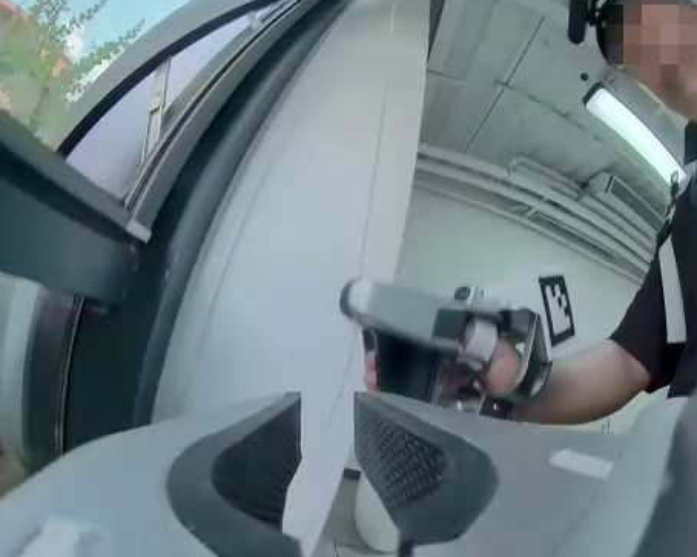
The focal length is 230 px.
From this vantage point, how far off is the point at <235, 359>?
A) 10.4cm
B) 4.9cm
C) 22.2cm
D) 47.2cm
C

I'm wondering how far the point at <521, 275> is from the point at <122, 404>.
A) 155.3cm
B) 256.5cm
B

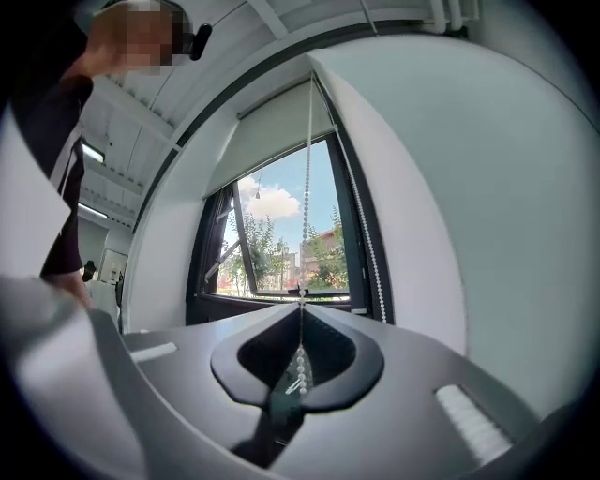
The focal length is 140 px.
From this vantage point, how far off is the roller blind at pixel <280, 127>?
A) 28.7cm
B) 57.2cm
B

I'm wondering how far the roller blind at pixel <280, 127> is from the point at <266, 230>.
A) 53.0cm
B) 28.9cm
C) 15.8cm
A

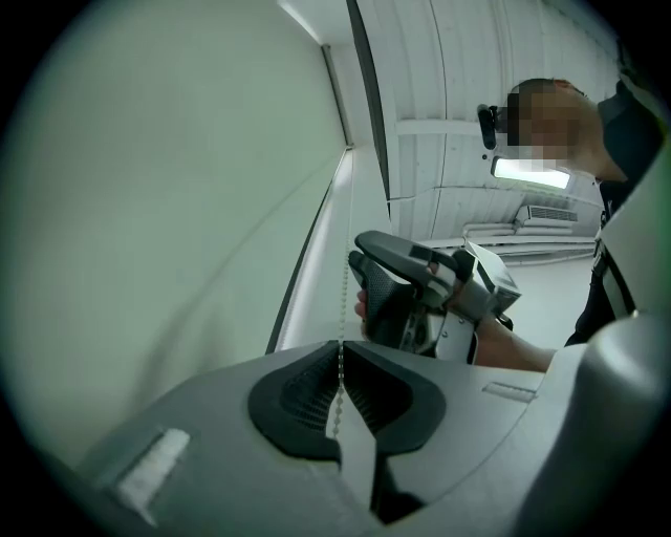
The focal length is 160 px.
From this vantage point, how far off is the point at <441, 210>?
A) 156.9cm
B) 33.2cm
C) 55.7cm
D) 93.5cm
A

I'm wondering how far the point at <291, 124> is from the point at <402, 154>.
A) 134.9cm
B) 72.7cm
A

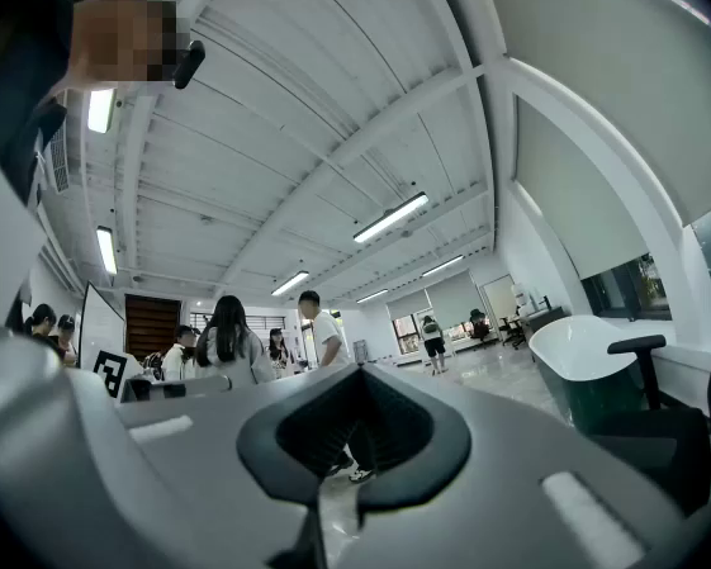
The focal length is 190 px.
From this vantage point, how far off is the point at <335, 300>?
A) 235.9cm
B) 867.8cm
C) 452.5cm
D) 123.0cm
C

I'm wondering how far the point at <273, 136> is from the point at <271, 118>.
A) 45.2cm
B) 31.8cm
B

